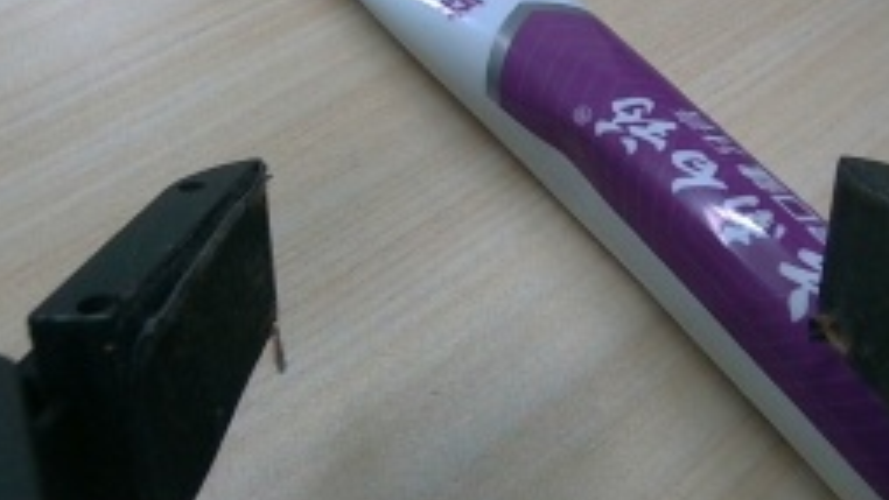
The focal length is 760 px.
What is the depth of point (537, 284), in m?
0.142
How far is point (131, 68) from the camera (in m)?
0.169
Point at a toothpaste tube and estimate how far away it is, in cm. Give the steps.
Pixel: (673, 194)
Edges: (633, 275), (754, 158)
Span in pixels = sqrt((754 - 633)^2 + (275 - 158)^2) = 168 px
Actual span ≈ 2.9 cm
Distance from the camera = focal length * actual span / span in pixels = 760 * 2.9 / 168 = 13.1 cm
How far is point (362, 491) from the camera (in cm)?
12.0
